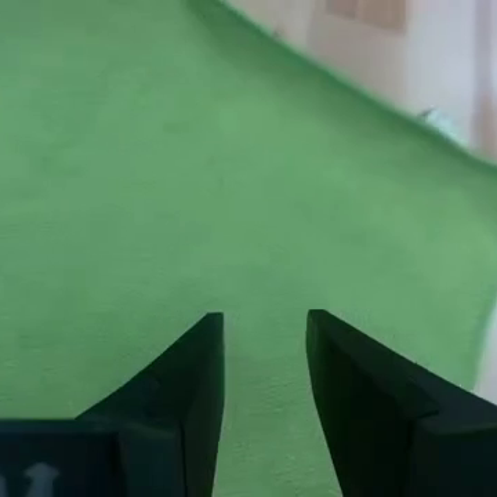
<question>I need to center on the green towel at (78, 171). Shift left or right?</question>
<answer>left</answer>
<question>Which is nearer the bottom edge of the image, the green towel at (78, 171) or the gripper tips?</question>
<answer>the gripper tips</answer>
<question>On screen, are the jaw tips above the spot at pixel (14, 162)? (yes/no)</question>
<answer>no</answer>
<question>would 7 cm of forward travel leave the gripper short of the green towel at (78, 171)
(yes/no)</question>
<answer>no</answer>
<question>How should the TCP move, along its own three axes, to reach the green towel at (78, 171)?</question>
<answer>5.6 cm to the left / 3.1 cm up / 4.5 cm forward</answer>
